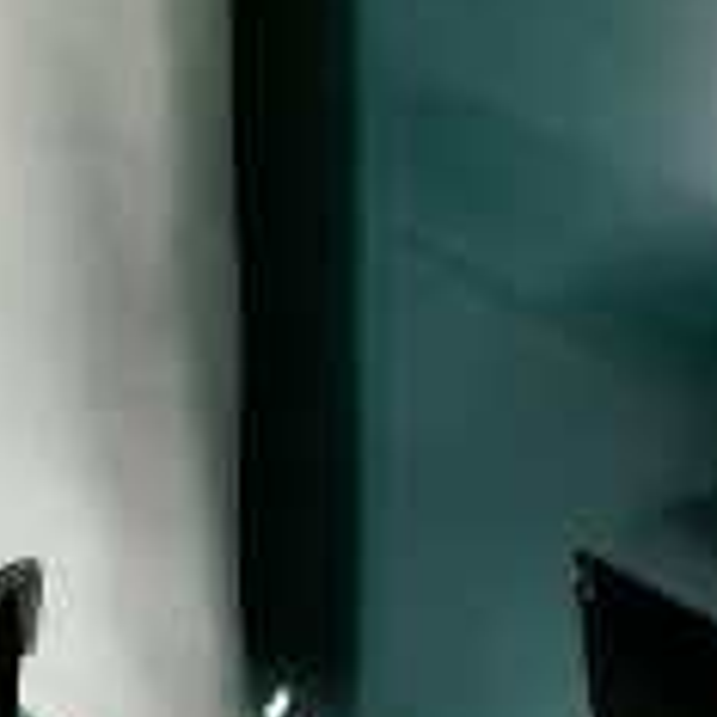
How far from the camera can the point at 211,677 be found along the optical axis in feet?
0.68

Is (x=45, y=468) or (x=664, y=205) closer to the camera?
(x=664, y=205)

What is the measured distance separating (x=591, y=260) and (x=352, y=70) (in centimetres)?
3.4

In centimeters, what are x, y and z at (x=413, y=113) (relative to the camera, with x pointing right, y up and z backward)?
(0.6, 2.6, -15.1)

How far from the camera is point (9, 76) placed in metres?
0.18

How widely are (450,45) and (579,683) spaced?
75 mm

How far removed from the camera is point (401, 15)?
0.15 metres

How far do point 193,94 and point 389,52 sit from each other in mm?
27

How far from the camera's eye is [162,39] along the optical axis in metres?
0.16

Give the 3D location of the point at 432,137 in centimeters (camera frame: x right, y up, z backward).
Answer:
(0.8, 2.3, -15.0)

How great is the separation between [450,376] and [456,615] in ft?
0.11

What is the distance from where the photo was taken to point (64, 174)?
18.3 cm

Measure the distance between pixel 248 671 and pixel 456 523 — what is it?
0.06 m

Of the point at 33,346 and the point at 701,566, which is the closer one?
the point at 701,566

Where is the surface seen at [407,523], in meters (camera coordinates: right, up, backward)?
(0.006, -0.021, -0.176)

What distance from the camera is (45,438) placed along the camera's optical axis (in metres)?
0.21

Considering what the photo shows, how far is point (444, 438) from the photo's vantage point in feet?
0.54

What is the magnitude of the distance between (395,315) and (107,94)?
4.5 centimetres

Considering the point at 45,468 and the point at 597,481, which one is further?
the point at 45,468

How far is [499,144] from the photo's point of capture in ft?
0.48

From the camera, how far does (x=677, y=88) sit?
13.1 centimetres
